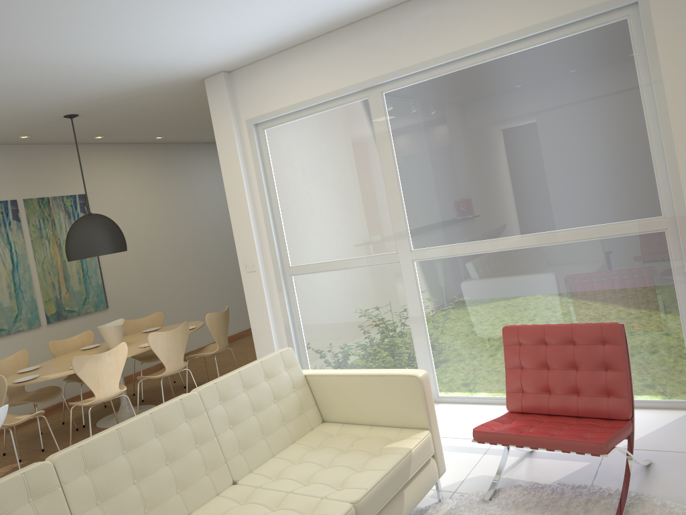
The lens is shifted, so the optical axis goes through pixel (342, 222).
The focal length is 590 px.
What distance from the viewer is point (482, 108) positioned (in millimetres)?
4411

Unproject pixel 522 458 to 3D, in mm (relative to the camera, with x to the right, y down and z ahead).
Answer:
(1098, 1444, 3634)

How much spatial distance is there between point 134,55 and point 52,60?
59 cm

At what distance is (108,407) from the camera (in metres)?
6.75

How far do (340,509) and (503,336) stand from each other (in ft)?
5.18

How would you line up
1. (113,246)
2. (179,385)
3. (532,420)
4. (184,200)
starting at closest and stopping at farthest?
(532,420) < (113,246) < (179,385) < (184,200)

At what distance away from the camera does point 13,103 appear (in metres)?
5.36

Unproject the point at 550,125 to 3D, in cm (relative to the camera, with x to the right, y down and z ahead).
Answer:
(146, -68, 416)

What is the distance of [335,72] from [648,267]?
2816 mm

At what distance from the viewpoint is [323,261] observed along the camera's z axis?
17.6 ft

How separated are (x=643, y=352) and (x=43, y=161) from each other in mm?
6758

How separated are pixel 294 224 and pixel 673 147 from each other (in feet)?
10.3

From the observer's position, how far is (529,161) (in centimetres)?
427

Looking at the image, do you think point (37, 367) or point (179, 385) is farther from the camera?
point (179, 385)

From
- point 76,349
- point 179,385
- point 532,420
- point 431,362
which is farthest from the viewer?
point 179,385

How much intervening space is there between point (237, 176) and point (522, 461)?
11.4ft

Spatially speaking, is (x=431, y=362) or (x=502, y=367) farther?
(x=431, y=362)

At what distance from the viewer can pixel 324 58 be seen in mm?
5038

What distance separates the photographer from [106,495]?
97.6 inches

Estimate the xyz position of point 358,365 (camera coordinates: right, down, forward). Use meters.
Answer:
(0.13, 1.27, 5.29)

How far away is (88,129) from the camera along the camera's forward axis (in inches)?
274

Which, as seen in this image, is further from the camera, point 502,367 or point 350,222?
point 350,222

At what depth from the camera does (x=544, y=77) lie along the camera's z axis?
163 inches
